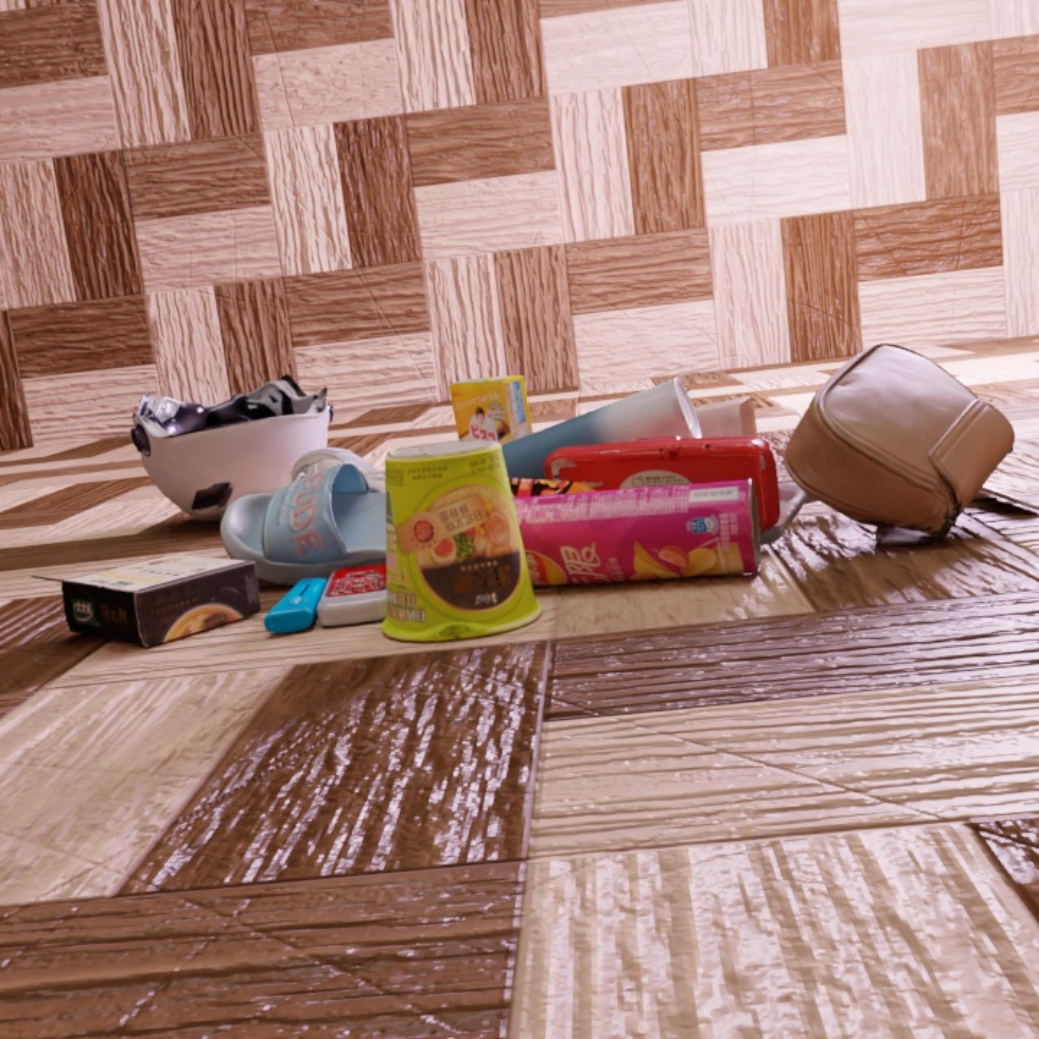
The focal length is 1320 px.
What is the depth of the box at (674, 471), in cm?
109.1
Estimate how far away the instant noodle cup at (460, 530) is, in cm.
90.3
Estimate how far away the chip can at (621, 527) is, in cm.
97.3
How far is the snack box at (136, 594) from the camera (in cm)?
100.0
